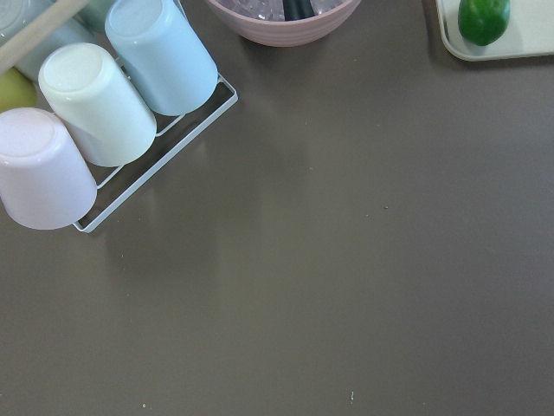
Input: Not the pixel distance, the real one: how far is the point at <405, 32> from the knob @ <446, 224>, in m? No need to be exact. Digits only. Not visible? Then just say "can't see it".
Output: can't see it
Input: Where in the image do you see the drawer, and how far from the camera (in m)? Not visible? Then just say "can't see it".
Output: can't see it
Input: please estimate depth for the point at <338, 283>
Measure in m. No need to be exact. Digits only.
Output: 0.42
Input: Is there a cup rack in this image? (yes/no)
Output: yes
